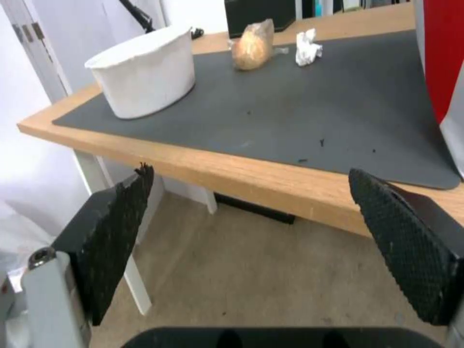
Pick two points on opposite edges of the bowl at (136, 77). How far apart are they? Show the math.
True span ≈ 19.0 cm
Edge pixels: (103, 91), (193, 55)
Span in pixels = √((193 - 103)² + (91 - 55)²) = 97 px
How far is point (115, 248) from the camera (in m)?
0.09
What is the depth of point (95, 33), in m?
1.16
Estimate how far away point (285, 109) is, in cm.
36.6
